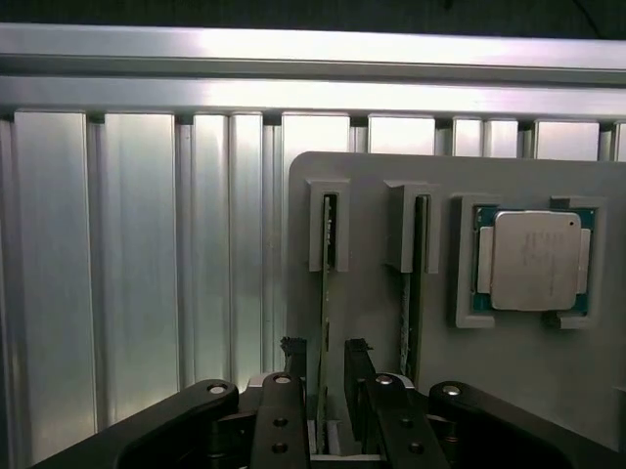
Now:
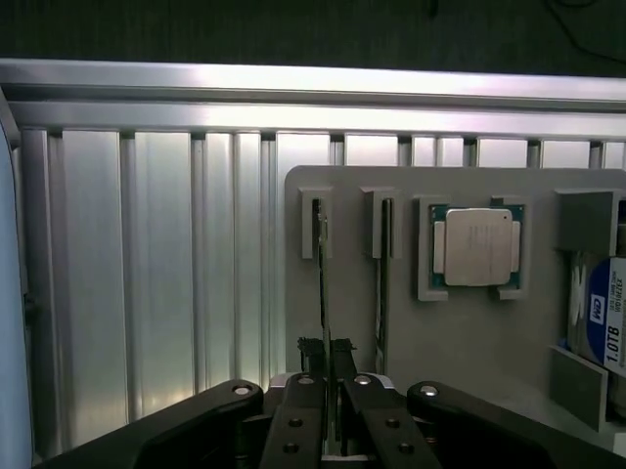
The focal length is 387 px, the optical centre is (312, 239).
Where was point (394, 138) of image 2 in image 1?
[431, 121]
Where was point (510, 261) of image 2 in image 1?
[576, 280]
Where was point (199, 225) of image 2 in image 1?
[185, 228]
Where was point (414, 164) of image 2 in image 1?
[455, 154]
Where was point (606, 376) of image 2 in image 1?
out of view
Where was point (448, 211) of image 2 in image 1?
[498, 214]
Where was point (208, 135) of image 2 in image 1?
[197, 117]
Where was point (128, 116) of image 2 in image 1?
[97, 94]
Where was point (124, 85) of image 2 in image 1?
[93, 53]
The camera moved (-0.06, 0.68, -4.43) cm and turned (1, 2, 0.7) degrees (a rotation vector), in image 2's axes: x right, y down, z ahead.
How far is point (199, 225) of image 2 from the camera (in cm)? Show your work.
Same point in image 1: (185, 228)
Lens distortion: small
With the camera's turn undone = (185, 228) rotated by (-1, -2, -0.7) degrees = (170, 236)
Shift in x = 170 - 199 = -29 px
Pixels from centre = 170 - 312 = -142 px
Depth = (focal length * move right - pixels from centre * move ahead) / shift = (387 * (-0.06) - (-142) * (-4.43)) / (-29) = (-23.22 - 629.06) / (-29) = -652.28 / (-29) = 22.5 cm
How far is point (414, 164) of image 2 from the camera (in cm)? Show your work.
Same point in image 1: (455, 154)
Lens distortion: small
With the camera's turn undone = (455, 154) rotated by (-1, -2, -0.7) degrees = (438, 160)
Shift in x = 438 - 414 = 24 px
Pixels from centre = 438 - 312 = 126 px
Depth = (focal length * move right - pixels from centre * move ahead) / shift = (387 * (-0.06) - 126 * (-4.43)) / 24 = (-23.22 - (-558.18)) / 24 = 534.96 / 24 = 22.3 cm
